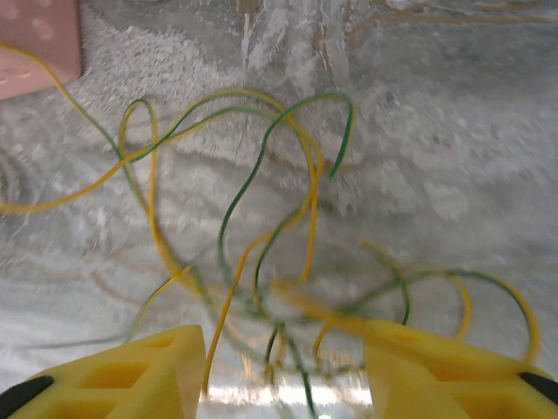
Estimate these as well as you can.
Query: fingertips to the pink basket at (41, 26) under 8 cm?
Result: No.
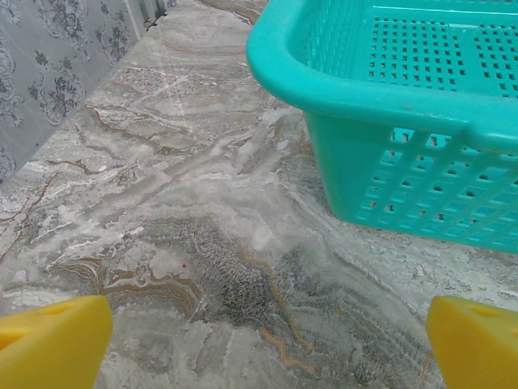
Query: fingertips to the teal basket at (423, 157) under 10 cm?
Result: Yes.
